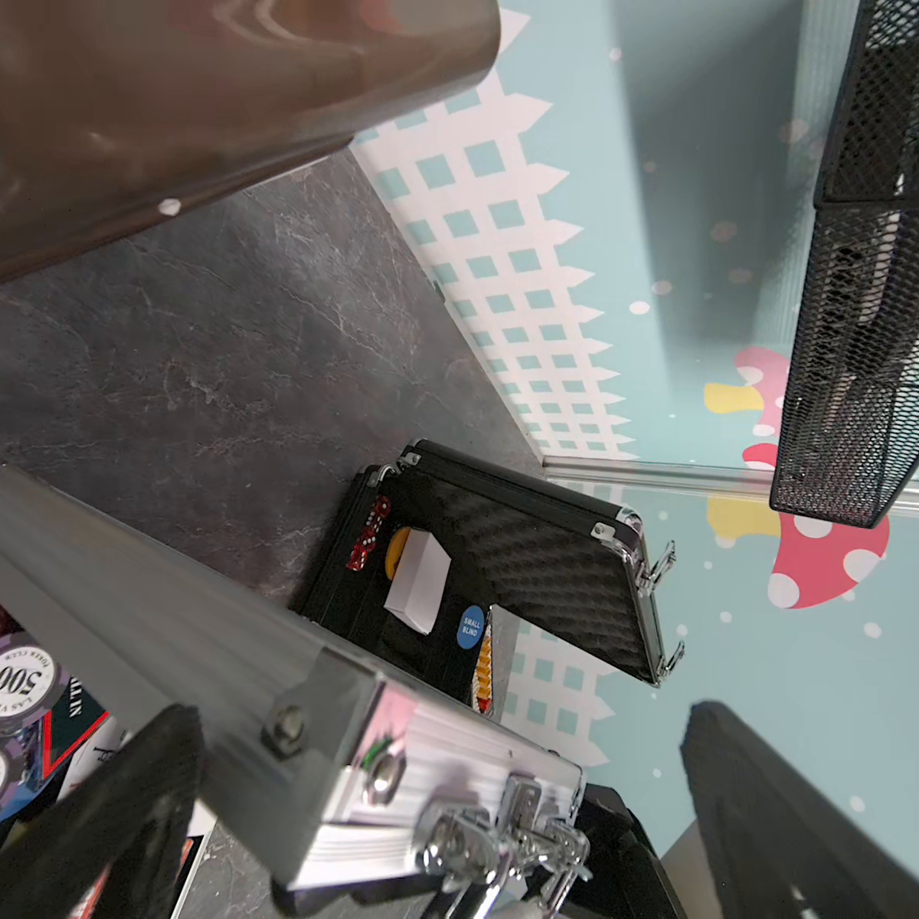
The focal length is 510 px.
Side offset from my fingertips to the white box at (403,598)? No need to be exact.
3 cm left
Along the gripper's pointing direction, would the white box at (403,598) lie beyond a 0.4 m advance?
no
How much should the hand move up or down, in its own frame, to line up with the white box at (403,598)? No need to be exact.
20 cm down
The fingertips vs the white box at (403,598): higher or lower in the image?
lower
